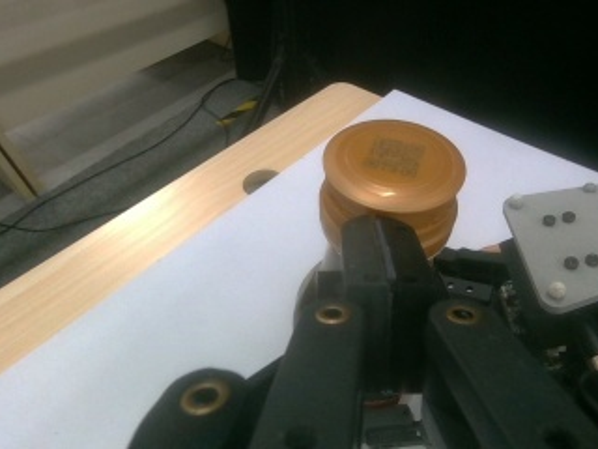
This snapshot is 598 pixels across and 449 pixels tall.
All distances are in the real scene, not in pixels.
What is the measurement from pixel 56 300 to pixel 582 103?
900 millimetres

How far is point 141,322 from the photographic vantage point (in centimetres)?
35.2

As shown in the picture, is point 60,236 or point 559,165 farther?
point 60,236

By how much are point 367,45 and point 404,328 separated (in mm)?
1248

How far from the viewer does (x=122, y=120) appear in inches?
68.29

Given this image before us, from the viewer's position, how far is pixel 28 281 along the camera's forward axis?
41.2 cm

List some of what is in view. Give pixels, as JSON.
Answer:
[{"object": "cap", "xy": [391, 167]}]

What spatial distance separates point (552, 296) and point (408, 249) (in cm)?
6.4

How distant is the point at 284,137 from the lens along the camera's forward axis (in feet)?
1.806

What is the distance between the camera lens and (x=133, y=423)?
30.0cm

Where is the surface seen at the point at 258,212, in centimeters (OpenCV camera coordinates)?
(-4.1, -1.3, 43.1)

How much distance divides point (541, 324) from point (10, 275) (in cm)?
144.4

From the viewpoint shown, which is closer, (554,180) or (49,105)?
(554,180)

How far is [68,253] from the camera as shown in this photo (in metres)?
0.434

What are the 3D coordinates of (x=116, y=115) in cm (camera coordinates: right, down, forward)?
(-75.5, -45.7, 176.0)

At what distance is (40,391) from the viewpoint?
319 mm

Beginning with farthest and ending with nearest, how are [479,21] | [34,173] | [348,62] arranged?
1. [34,173]
2. [348,62]
3. [479,21]

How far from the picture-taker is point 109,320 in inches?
13.99
